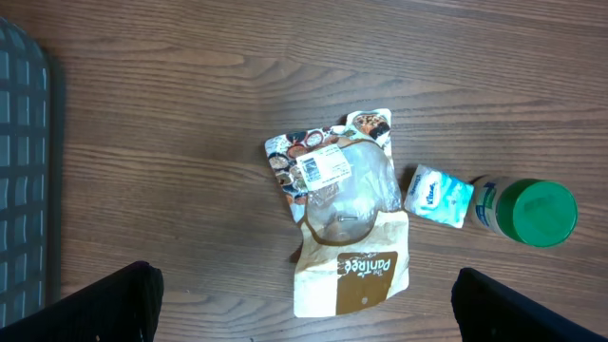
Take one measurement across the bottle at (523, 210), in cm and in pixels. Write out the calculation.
Actual span ≈ 6.1 cm
Endpoints: (519, 241), (529, 179)
Apparent span = √((529 − 519)² + (241 − 179)²) = 63 px
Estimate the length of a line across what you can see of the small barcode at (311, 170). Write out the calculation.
Actual span ≈ 2.3 cm
Endpoints: (307, 159), (315, 180)
Apparent span = √((315 − 307)² + (180 − 159)²) = 22 px
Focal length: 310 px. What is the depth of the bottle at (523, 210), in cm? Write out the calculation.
Depth = focal length × actual span ÷ apparent span = 310 × 6.1 ÷ 63 = 30.0 cm
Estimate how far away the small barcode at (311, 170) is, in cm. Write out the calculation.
Depth = focal length × actual span ÷ apparent span = 310 × 2.3 ÷ 22 = 32.4 cm
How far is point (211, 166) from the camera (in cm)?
36.0
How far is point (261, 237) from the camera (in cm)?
36.8
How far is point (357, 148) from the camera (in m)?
0.336
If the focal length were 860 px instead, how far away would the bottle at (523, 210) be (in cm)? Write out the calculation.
Depth = focal length × actual span ÷ apparent span = 860 × 6.1 ÷ 63 = 83.3 cm
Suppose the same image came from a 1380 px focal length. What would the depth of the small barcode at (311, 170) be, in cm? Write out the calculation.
Depth = focal length × actual span ÷ apparent span = 1380 × 2.3 ÷ 22 = 144.3 cm
